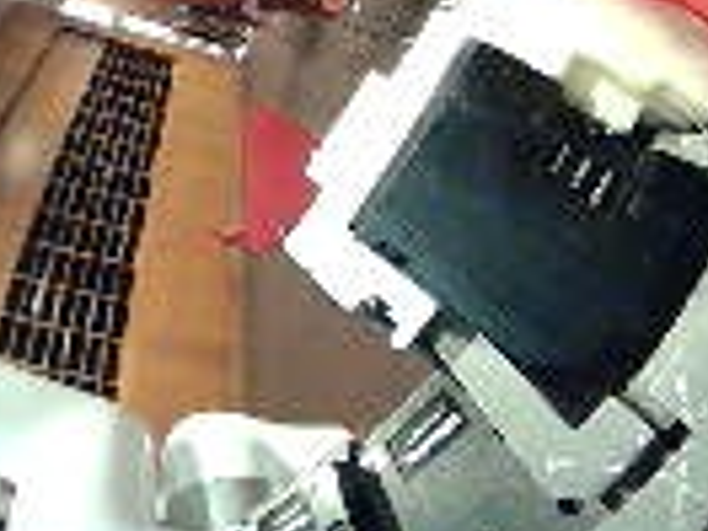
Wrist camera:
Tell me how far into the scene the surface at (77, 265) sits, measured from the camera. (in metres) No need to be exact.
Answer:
2.52m
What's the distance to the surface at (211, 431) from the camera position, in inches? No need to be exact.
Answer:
13in
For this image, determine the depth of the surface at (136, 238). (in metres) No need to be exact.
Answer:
2.82m
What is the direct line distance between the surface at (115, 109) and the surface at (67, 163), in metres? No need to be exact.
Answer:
0.77m
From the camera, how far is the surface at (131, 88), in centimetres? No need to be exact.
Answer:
332cm
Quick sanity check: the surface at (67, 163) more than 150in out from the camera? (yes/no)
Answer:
no
